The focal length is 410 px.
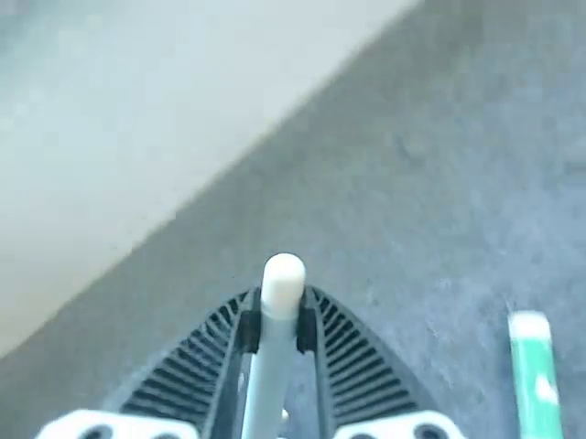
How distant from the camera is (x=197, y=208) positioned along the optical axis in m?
0.523

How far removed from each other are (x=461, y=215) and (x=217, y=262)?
26.3 cm

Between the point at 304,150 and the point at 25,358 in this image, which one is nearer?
the point at 304,150

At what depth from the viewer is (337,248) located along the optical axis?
354 mm

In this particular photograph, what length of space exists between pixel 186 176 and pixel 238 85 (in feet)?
0.430

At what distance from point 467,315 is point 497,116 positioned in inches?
6.04

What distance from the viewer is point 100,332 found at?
0.528m

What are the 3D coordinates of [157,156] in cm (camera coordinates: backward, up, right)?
(-46.4, 7.1, -16.4)

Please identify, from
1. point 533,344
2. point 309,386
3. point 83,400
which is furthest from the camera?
point 83,400

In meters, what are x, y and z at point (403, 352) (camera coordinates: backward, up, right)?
(-0.277, -0.089, 0.067)

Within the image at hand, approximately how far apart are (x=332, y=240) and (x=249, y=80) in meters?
0.195

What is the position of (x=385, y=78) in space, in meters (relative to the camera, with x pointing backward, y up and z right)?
(-0.408, 0.140, 0.081)

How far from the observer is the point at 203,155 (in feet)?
1.573

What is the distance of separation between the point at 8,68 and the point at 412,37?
37.1 centimetres

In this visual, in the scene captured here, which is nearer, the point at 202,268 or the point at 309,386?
the point at 309,386

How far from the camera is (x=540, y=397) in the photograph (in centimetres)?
20.5

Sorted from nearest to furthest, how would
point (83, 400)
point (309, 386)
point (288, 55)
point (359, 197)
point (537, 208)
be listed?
point (537, 208), point (309, 386), point (359, 197), point (288, 55), point (83, 400)

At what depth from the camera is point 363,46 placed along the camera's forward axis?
438mm

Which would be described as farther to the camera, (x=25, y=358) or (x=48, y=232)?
(x=25, y=358)

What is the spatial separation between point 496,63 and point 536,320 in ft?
0.699

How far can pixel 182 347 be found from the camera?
9.7 cm

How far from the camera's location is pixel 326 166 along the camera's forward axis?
1.340ft

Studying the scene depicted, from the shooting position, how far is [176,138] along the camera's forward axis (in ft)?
1.490
